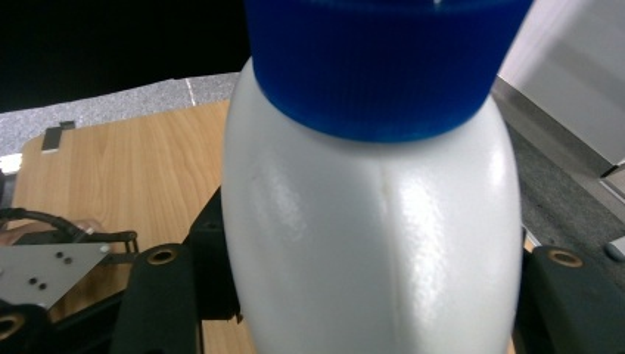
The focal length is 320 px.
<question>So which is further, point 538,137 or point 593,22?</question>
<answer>point 538,137</answer>
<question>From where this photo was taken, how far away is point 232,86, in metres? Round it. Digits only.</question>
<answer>1.6</answer>
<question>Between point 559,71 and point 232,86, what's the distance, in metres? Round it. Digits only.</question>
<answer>1.4</answer>
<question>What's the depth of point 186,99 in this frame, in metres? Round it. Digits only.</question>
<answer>1.5</answer>
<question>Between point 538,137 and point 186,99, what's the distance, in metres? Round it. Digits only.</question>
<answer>1.6</answer>
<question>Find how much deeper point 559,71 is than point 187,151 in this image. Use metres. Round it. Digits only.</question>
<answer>0.8</answer>
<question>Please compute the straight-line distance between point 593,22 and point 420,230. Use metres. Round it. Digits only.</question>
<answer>1.6</answer>
